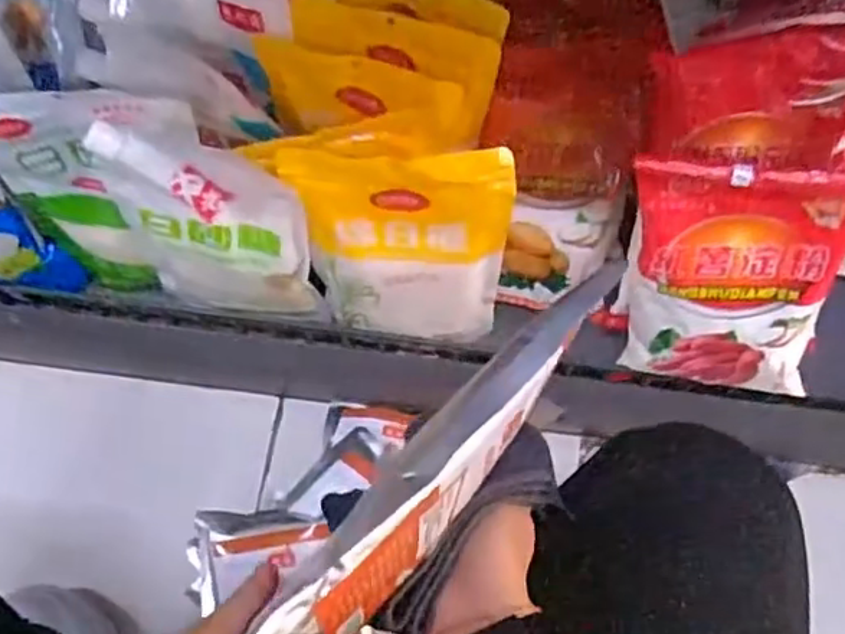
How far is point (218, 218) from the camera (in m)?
0.569
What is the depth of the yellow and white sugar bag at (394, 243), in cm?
56.8
